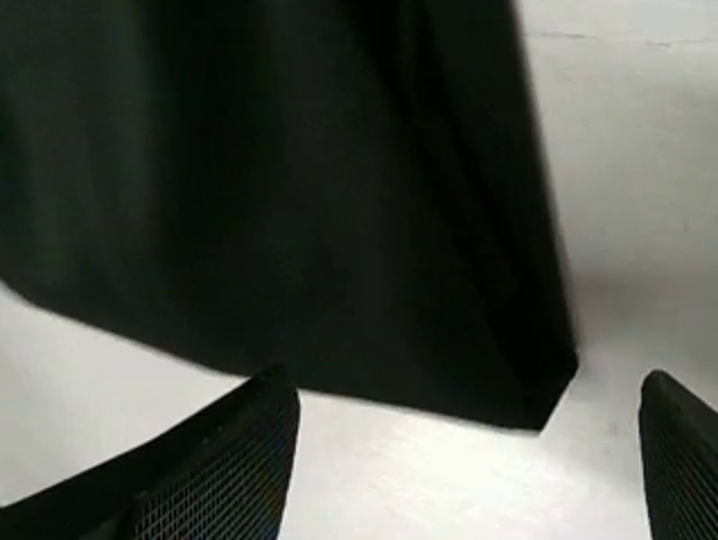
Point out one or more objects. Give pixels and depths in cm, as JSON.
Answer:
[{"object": "black t-shirt", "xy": [188, 68], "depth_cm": 18.4}]

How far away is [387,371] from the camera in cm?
19.6

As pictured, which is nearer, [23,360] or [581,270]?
[581,270]

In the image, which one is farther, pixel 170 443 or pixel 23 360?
pixel 23 360

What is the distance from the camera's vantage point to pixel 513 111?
14.9 centimetres

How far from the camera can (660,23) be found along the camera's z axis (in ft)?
0.40

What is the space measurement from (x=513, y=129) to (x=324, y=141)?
1.54 inches

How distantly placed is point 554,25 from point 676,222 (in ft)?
0.12

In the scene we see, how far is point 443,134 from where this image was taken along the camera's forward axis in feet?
0.53

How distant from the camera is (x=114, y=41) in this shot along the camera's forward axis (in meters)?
0.19

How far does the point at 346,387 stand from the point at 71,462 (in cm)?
30.9

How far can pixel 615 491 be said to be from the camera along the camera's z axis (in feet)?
0.61

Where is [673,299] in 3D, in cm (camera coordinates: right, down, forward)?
(5.4, 0.5, 14.7)

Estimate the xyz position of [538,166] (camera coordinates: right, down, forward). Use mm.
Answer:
(31, -18, 151)

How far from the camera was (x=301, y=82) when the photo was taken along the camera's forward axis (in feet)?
0.56

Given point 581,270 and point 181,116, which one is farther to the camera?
point 181,116

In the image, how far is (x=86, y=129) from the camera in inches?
8.72

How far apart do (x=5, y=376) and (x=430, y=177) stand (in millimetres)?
362
